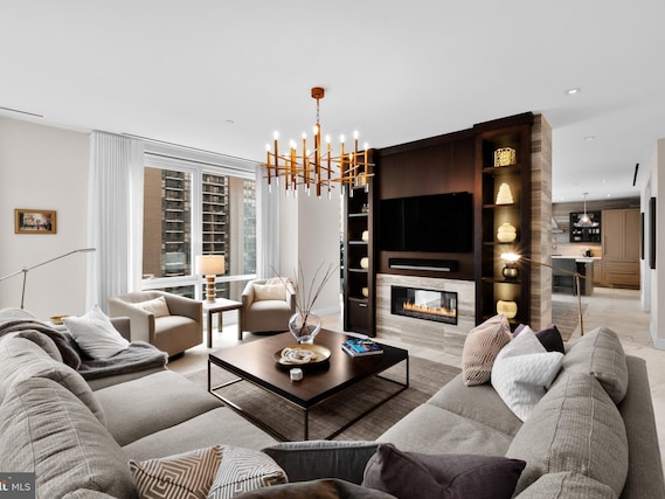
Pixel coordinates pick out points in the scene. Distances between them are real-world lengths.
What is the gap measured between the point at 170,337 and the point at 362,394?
2.11 meters

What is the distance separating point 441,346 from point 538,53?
10.2 feet

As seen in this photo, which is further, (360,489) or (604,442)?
(604,442)

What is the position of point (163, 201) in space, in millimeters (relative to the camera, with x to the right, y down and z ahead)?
(-2377, -670, 4783)

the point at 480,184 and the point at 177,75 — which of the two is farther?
the point at 480,184

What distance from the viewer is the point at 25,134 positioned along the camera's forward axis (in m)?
3.58

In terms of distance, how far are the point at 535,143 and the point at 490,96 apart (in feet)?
2.85

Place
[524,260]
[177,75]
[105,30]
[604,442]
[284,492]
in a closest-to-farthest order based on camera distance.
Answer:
[284,492] < [604,442] < [105,30] < [177,75] < [524,260]

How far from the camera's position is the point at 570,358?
65.6 inches

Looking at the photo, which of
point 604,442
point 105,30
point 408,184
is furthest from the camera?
point 408,184

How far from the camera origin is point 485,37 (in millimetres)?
2169

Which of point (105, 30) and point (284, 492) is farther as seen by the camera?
point (105, 30)

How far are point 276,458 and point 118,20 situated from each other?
2.43 metres

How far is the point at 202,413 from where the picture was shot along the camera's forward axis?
5.90 feet

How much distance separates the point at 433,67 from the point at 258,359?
8.44 ft

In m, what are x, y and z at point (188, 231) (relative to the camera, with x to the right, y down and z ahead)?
(-2.12, -0.26, 5.04)

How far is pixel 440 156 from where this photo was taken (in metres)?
4.29

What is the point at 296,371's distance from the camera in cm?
234

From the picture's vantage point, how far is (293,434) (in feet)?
7.68

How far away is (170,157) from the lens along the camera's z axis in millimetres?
4734

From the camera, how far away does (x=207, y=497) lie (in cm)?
77

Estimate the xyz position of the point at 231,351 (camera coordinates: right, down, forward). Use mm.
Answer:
(-846, 855, 2874)

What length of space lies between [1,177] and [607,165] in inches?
322
